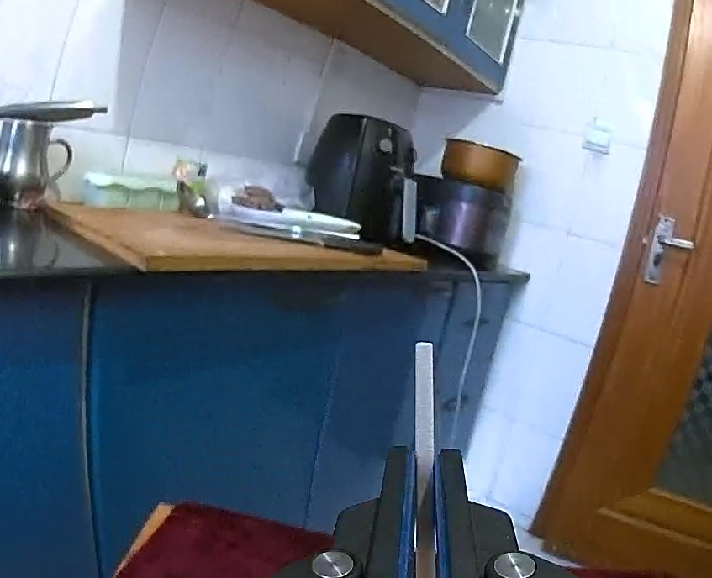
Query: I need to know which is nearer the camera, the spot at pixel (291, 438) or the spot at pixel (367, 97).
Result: the spot at pixel (291, 438)
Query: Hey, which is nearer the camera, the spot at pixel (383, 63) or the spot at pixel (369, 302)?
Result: the spot at pixel (369, 302)
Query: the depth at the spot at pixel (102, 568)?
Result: around 24.0 inches
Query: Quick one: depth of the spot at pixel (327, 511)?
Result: around 40.9 inches
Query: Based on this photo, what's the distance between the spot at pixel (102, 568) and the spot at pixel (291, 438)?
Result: around 15.8 inches
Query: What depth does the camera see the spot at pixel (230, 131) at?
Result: around 46.7 inches
